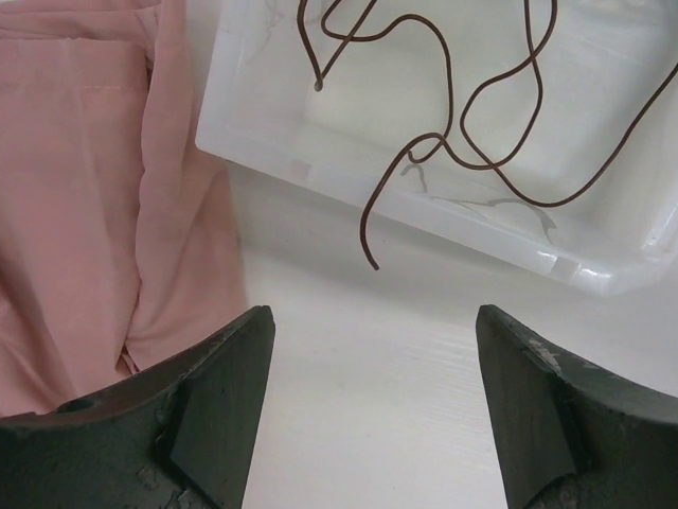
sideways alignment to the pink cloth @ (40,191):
Left 0.168 m.
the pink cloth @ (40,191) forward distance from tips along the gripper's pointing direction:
0.090 m.
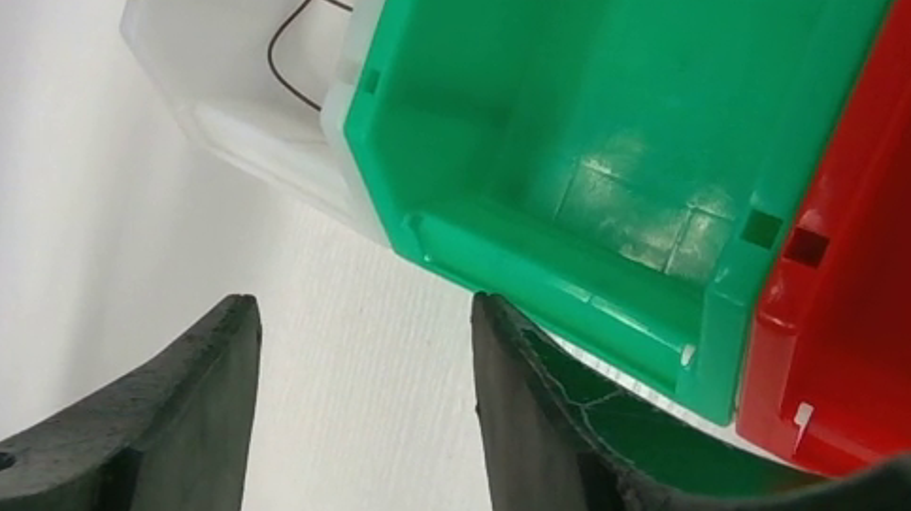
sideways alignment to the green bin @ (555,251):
Right 0.059 m.
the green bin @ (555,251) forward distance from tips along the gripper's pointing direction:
0.068 m.
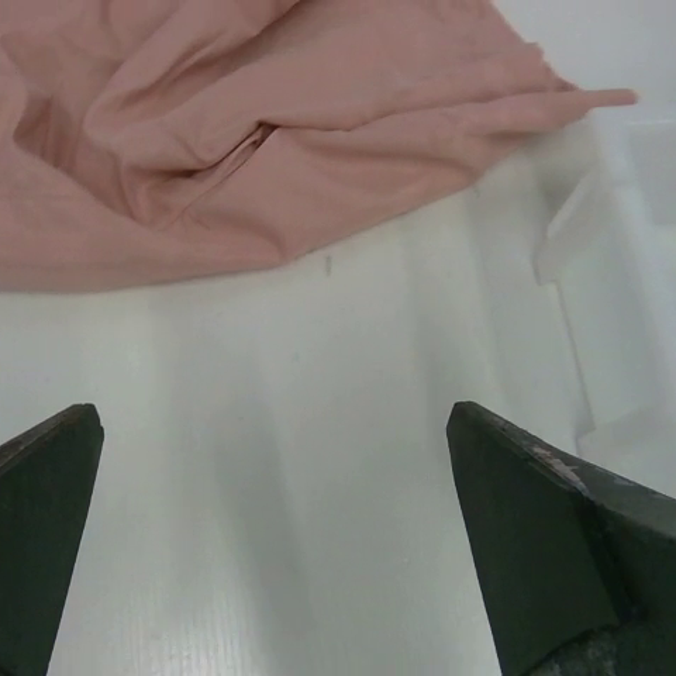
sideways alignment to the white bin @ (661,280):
Right 0.135 m.
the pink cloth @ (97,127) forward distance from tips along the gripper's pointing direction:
0.184 m.
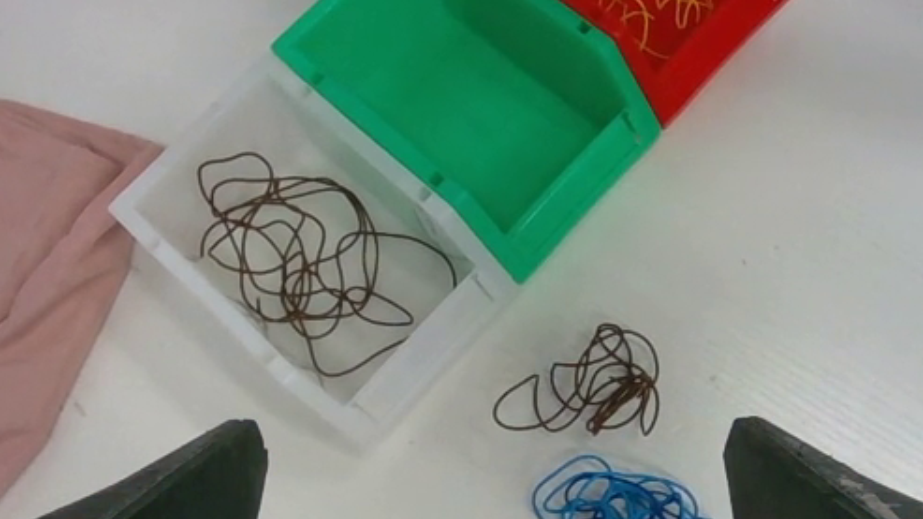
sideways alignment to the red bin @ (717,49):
Right 0.127 m.
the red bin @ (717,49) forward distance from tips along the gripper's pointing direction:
0.333 m.
